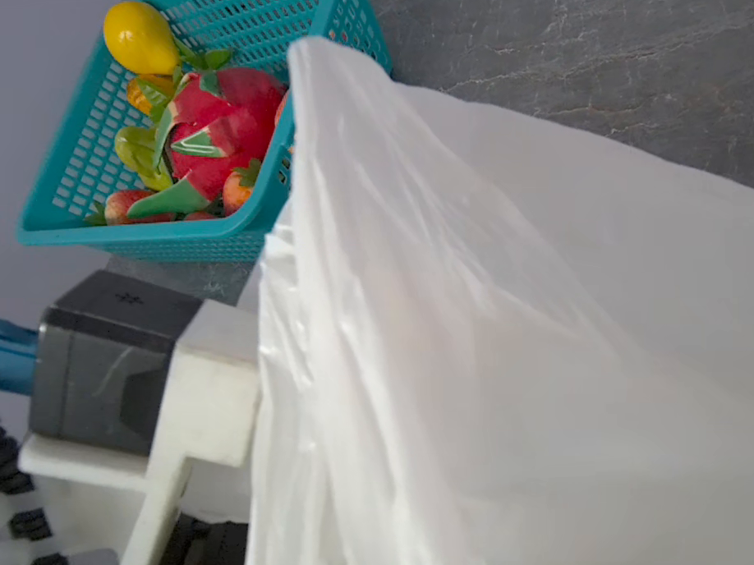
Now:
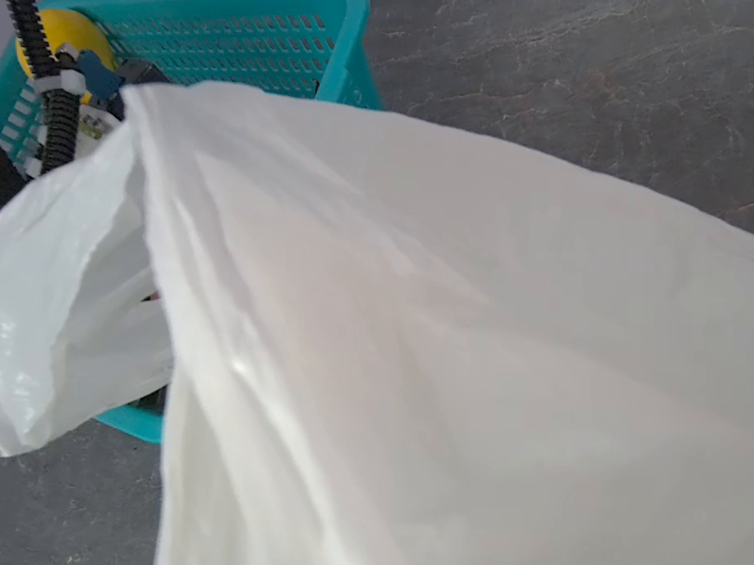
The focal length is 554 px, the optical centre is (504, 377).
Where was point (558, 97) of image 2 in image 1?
[670, 111]
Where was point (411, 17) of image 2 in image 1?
[520, 34]
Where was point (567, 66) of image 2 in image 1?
[679, 81]
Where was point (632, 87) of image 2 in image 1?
[748, 101]
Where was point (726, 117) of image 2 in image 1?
out of view
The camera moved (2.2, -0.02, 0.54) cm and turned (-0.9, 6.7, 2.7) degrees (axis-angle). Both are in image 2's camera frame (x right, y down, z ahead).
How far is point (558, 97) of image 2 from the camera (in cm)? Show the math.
Match in image 1: (670, 111)
Lens distortion: small, but non-square pixels can throw off triangulation
Estimated depth ≈ 37.2 cm
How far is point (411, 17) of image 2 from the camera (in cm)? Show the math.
Match in image 1: (520, 34)
Lens distortion: small, but non-square pixels can throw off triangulation
Estimated depth ≈ 44.3 cm
